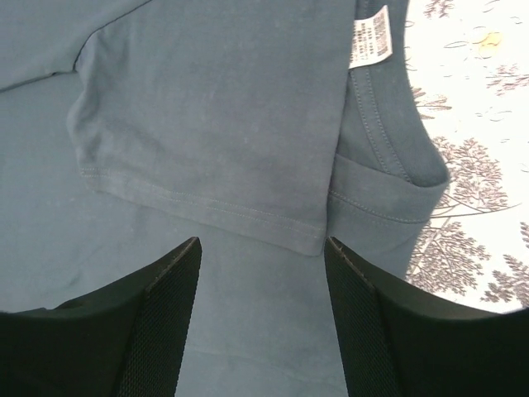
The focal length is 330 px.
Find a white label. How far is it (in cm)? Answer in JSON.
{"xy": [372, 35], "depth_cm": 18.3}
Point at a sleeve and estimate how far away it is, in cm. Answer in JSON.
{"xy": [45, 35], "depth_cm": 25.4}
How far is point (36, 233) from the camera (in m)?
0.309
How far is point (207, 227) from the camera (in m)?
0.249
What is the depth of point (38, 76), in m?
0.263
